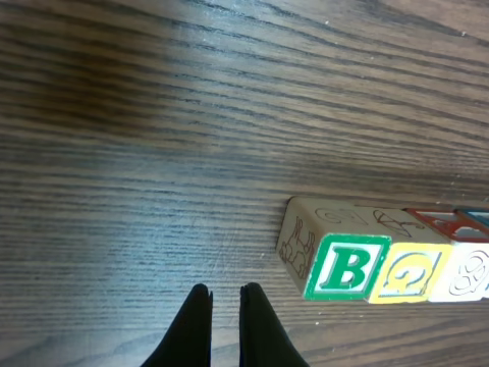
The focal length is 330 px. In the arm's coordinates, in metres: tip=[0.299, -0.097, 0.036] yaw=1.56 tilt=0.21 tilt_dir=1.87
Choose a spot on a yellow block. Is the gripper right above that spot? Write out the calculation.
Yellow block: at (416, 261)
Going straight down, the gripper lands at: (196, 223)
Error right in the image ≈ 0.083 m
Error up in the image ≈ -0.010 m
Image right, in the arm's axes = (cos(yaw), sin(yaw)) = (cos(1.56), sin(1.56)) = (0.011, 1.000)
Image up, in the arm's axes = (-sin(yaw), cos(yaw)) = (-1.000, 0.011)
Move = error right · image right + error up · image up = 0.083 · (0.011, 1.000) + (-0.010) · (-1.000, 0.011) = (0.011, 0.083) m
Target = tip + move = (0.299, -0.097) + (0.011, 0.083) = (0.310, -0.014) m
Length of the move = √(0.011² + 0.083²) = 0.084 m
Lined up (within 0.02 m)? 0.084 ≥ 0.02, so no
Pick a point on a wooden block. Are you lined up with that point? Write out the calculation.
Wooden block: at (475, 264)
Going straight down, the gripper lands at: (196, 223)
Error right in the image ≈ 0.112 m
Error up in the image ≈ -0.015 m
Image right, in the arm's axes = (cos(yaw), sin(yaw)) = (cos(1.56), sin(1.56)) = (0.011, 1.000)
Image up, in the arm's axes = (-sin(yaw), cos(yaw)) = (-1.000, 0.011)
Move = error right · image right + error up · image up = 0.112 · (0.011, 1.000) + (-0.015) · (-1.000, 0.011) = (0.016, 0.112) m
Target = tip + move = (0.299, -0.097) + (0.016, 0.112) = (0.315, 0.015) m
Length of the move = √(0.016² + 0.112²) = 0.113 m
Lined up (within 0.02 m)? 0.113 ≥ 0.02, so no
